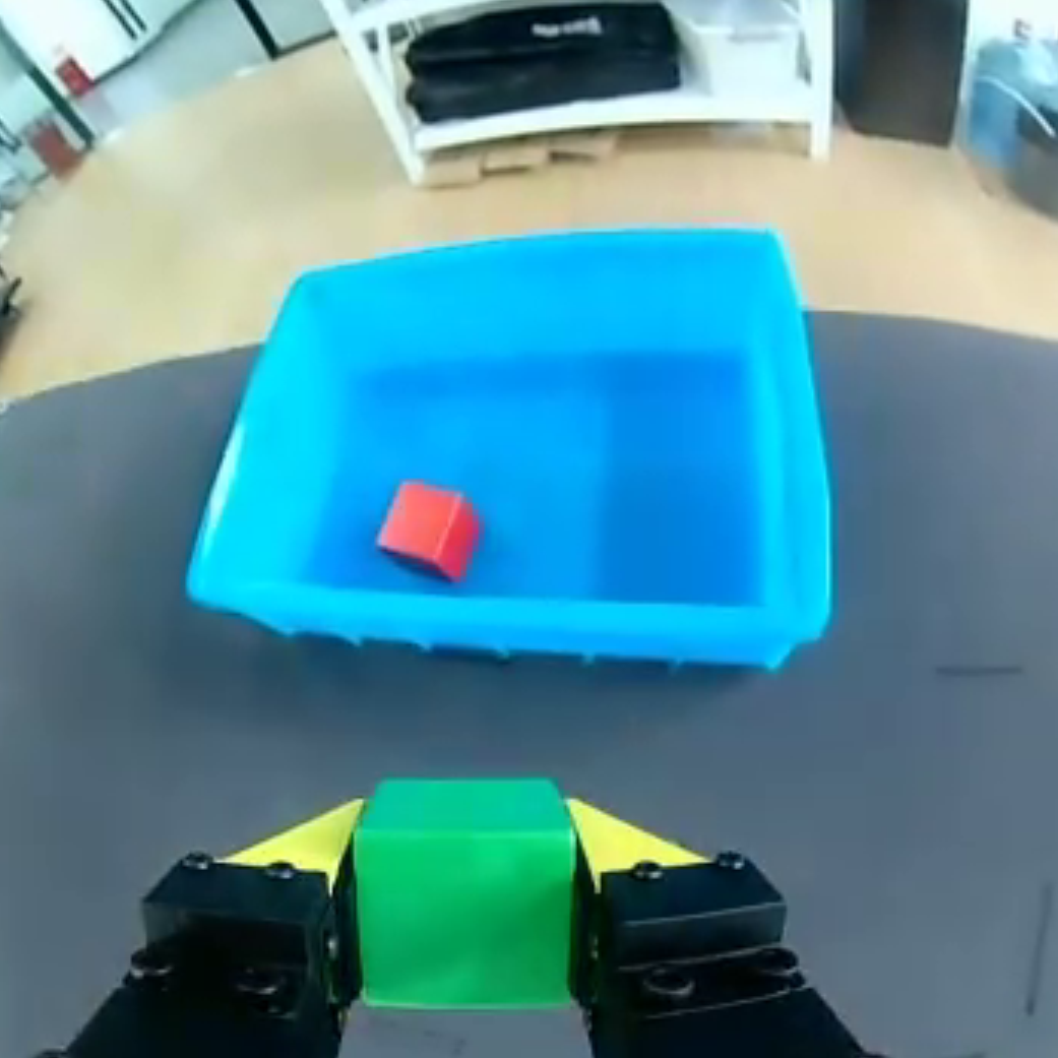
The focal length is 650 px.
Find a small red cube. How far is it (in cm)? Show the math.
Position in the image: (428, 529)
Edge pixels: (388, 509), (476, 545)
Apparent span = sqrt((476 - 388)^2 + (545 - 509)^2) = 95 px
Real span ≈ 3.9 cm
Depth = focal length * real span / apparent span = 650 * 3.9 / 95 = 26.7 cm
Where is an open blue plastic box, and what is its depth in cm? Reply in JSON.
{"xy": [495, 617], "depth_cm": 19.5}
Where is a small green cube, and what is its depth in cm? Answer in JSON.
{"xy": [464, 897], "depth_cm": 8.9}
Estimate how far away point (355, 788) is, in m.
0.263
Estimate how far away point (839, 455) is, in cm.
25.1
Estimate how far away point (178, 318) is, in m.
1.624
